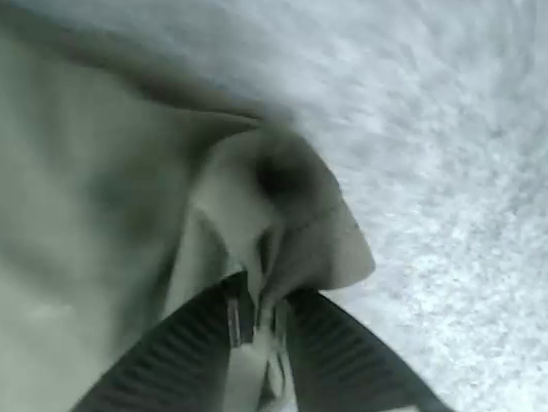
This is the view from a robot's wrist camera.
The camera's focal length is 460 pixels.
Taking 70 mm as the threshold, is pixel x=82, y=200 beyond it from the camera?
Yep
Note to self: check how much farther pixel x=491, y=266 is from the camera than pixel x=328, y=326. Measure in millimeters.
39
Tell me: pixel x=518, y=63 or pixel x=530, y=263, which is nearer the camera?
pixel x=518, y=63
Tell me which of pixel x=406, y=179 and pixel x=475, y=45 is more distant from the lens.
pixel x=406, y=179
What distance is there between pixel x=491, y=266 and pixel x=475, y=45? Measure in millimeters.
71
